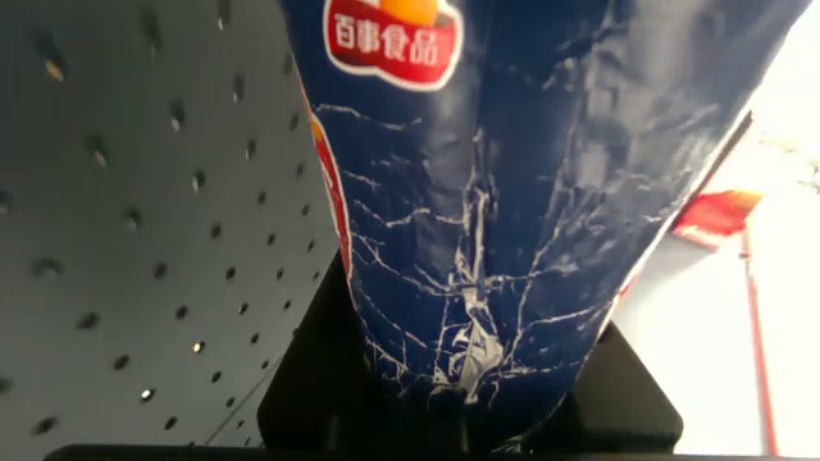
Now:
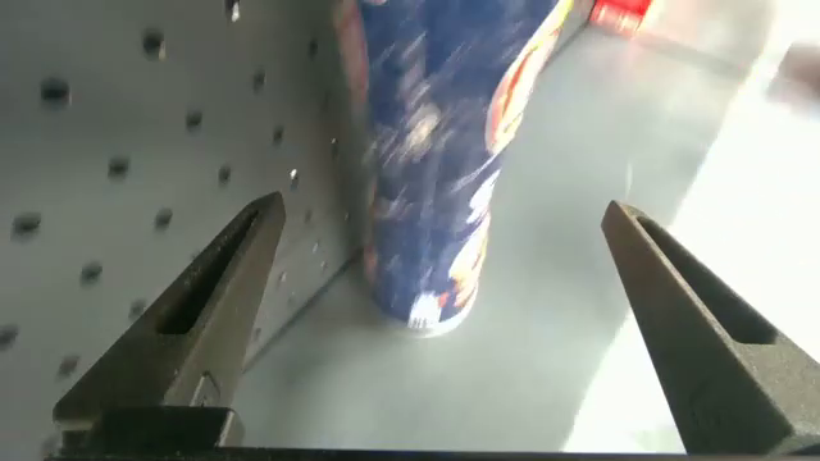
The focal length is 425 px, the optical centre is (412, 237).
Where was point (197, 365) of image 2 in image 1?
on the gripper
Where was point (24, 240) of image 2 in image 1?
out of view
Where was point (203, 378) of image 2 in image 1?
on the gripper
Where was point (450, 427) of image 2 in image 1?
out of view
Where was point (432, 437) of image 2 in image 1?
out of view
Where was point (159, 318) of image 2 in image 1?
on the gripper
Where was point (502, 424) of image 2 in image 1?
out of view
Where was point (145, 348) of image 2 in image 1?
on the gripper
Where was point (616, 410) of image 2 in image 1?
out of view
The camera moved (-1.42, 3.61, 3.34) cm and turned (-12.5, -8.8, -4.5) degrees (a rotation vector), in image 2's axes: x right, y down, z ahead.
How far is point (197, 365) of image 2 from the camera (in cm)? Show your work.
In image 1: it moves with the camera, so can't triangulate
Depth ≈ 7.6 cm
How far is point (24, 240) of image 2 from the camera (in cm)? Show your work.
In image 1: out of view, so can't triangulate
Depth ≈ 9.7 cm
